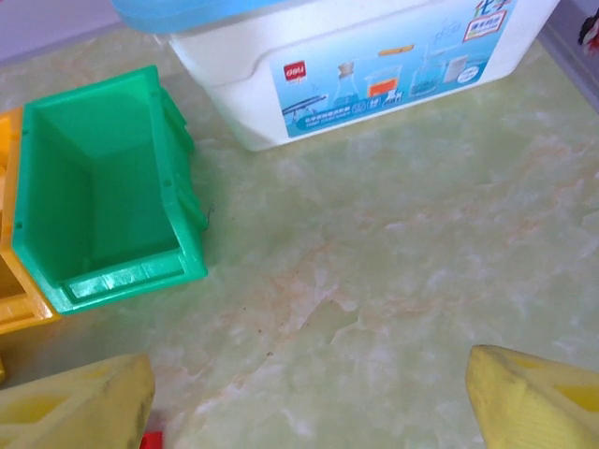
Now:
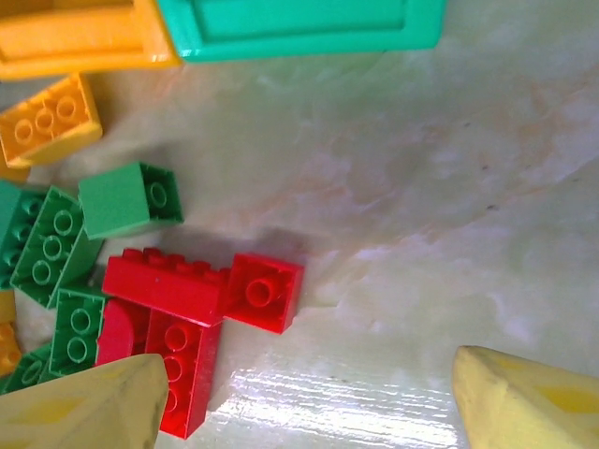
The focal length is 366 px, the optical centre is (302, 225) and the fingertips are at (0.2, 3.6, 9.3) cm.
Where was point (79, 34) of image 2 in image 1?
out of view
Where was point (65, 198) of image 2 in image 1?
out of view
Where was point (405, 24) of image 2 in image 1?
[184, 271]
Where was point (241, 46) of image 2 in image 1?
[97, 300]
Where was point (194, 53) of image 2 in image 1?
[68, 311]
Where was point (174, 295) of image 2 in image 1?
out of view
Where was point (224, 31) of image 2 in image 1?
[85, 295]
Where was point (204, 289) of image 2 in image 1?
out of view
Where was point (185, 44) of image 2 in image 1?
[62, 306]
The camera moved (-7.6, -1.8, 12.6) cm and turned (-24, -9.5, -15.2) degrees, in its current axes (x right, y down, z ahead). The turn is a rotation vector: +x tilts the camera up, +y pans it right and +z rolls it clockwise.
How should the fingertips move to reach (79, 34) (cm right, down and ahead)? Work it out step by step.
In image 1: out of view, so can't triangulate
Depth ~ 18.1 cm
Right of the camera ~ -11.2 cm
Down from the camera ~ -9.6 cm
Offset = (right, down, depth) - fingertips = (-11.2, -9.6, 18.1) - (0.2, 3.6, 9.3) = (-11.4, -13.2, 8.8) cm
Would the fingertips close on that exact spot? no
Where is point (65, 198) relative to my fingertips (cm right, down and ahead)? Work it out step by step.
In image 1: out of view, so can't triangulate
Depth ~ 20.7 cm
Right of the camera ~ -13.6 cm
Down from the camera ~ -1.5 cm
Offset = (right, down, depth) - fingertips = (-13.6, -1.5, 20.7) - (0.2, 3.6, 9.3) = (-13.8, -5.1, 11.4) cm
Would the fingertips close on that exact spot? no
